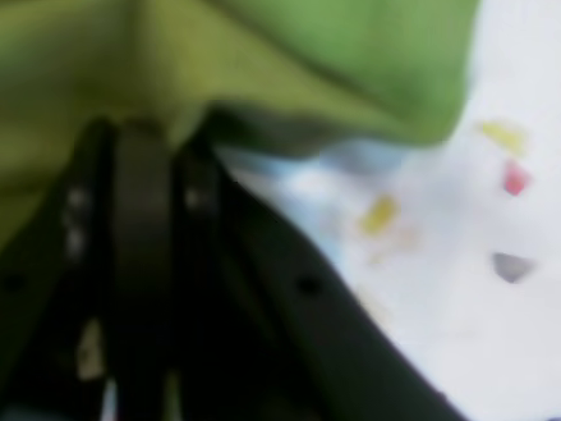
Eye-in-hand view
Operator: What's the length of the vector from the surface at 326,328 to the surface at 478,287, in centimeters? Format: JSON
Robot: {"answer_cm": 9.2}
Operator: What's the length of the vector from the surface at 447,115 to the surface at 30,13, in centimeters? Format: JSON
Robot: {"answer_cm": 8.3}
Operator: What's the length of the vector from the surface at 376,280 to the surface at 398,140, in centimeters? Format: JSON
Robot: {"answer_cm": 3.2}
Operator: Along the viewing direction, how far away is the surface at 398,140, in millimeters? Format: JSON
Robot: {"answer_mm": 143}
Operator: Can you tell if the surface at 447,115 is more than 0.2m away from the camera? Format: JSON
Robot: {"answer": false}
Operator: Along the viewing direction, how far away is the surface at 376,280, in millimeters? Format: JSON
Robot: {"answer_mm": 157}
